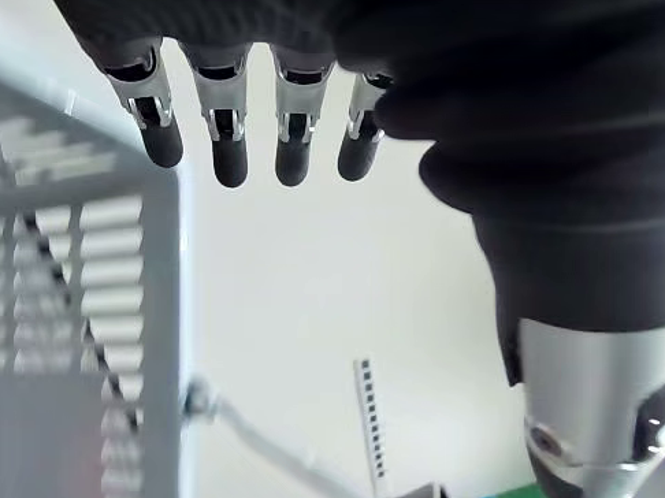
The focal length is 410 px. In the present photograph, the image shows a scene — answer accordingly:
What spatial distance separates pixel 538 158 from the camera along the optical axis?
0.069m

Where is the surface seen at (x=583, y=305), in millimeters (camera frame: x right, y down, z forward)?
(51, 12, 88)

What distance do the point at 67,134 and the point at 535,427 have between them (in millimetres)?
217

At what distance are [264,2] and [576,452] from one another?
0.460 ft

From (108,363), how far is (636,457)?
0.775ft

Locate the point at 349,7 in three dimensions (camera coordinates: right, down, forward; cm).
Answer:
(0.3, -3.8, 6.5)

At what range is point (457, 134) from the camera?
7.5cm

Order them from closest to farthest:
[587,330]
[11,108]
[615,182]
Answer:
[615,182], [587,330], [11,108]

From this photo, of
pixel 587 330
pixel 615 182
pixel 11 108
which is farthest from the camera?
pixel 11 108

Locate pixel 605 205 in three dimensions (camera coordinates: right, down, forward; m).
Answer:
(0.045, -0.007, 0.071)

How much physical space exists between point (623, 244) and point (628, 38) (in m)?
0.042

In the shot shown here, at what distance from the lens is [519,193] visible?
0.076 meters

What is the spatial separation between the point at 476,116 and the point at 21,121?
0.625 ft

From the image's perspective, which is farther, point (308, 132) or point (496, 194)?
point (308, 132)

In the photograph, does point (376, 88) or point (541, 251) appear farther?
point (376, 88)

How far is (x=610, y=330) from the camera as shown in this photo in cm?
9.4

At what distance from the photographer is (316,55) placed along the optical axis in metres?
0.092

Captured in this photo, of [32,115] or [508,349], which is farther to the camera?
[32,115]

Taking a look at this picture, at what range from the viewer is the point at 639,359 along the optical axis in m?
0.099

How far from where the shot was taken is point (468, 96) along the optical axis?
0.067 metres

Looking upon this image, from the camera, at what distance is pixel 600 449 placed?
121mm

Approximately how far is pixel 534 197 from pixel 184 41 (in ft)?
0.248

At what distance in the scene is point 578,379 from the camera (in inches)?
4.15
